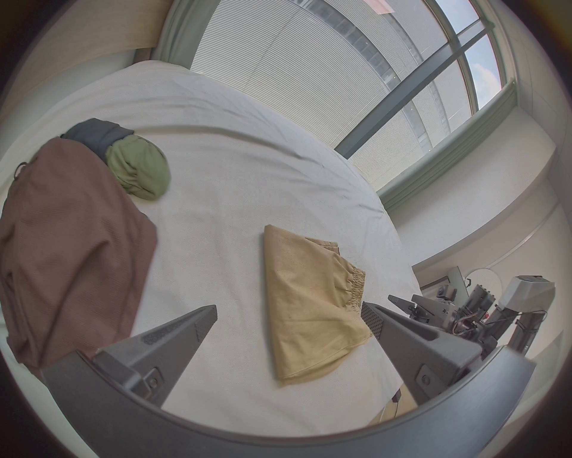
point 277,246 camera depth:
259 mm
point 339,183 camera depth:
726 mm
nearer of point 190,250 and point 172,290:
point 172,290
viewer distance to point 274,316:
205 mm
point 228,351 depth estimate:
162 mm
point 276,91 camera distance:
853 mm
